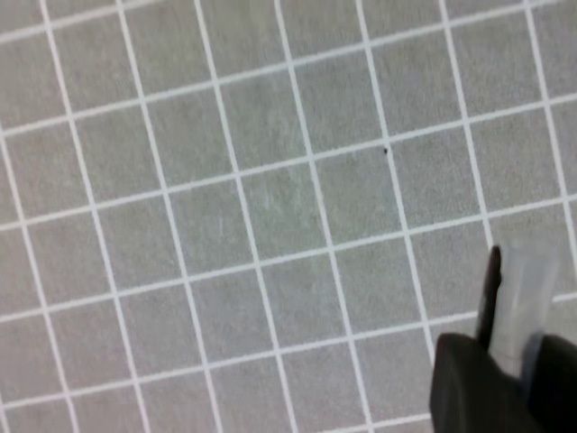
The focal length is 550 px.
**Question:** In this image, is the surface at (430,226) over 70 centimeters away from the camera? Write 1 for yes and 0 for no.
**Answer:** 0

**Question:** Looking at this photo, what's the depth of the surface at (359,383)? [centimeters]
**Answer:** 28.8 centimeters

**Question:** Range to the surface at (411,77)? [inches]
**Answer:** 10.5 inches

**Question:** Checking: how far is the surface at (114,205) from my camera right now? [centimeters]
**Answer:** 28.7 centimeters

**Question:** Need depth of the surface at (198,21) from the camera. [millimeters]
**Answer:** 272 millimeters

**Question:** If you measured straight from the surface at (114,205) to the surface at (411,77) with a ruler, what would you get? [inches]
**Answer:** 6.4 inches

